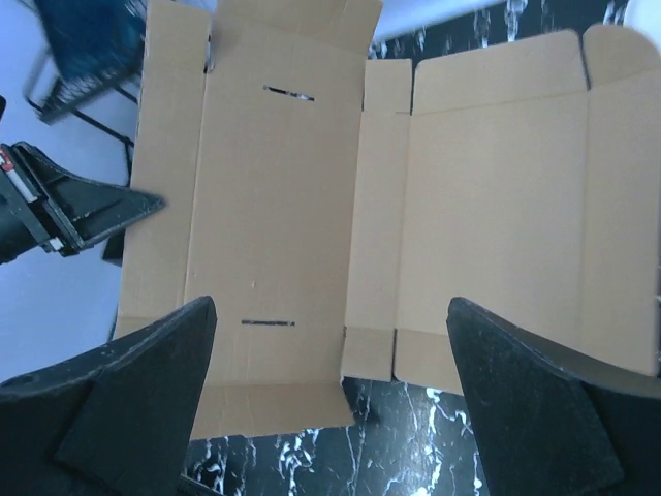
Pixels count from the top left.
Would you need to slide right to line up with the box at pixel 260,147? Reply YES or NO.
NO
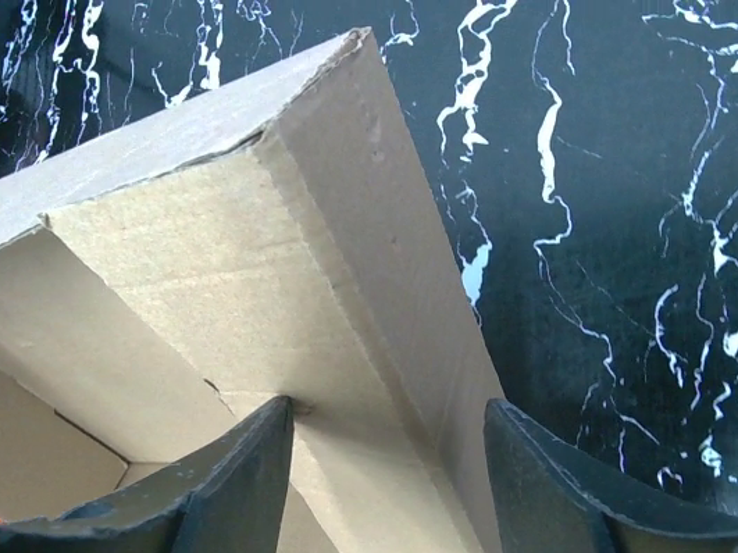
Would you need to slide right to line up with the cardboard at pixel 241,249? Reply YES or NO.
NO
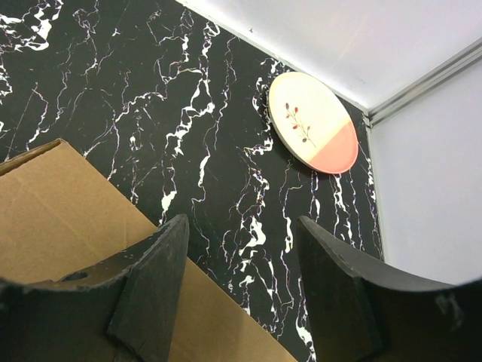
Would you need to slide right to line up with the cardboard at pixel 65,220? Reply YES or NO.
NO
